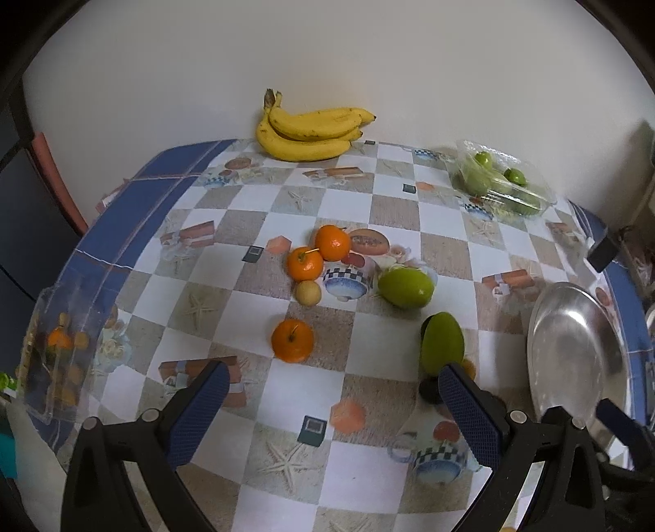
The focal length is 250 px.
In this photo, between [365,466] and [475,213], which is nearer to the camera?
[365,466]

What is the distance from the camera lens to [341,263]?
27.7 centimetres

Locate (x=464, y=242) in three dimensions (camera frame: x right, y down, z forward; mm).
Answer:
(174, -60, 293)

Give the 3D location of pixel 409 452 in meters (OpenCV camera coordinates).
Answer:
(0.065, 0.138, 0.171)

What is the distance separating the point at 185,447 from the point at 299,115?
47.8 cm

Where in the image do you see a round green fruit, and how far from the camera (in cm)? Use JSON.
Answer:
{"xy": [405, 287], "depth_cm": 22.5}

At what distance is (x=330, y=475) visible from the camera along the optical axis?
6.41 inches

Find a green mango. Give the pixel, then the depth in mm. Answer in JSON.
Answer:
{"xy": [443, 343], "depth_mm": 180}

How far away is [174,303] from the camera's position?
0.823 ft

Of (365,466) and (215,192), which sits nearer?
(365,466)

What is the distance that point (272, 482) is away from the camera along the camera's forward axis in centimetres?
15.8

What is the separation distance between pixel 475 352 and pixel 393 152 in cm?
37.8

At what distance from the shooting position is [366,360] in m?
0.22

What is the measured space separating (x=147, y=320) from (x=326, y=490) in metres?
0.26

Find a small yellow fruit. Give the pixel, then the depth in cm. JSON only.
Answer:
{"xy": [308, 292], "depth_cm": 23.6}

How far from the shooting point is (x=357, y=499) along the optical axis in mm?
150

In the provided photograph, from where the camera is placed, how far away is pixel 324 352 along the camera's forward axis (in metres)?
0.22

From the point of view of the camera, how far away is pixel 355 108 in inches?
15.10

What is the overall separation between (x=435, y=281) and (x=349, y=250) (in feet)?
0.33

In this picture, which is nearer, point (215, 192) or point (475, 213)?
point (475, 213)
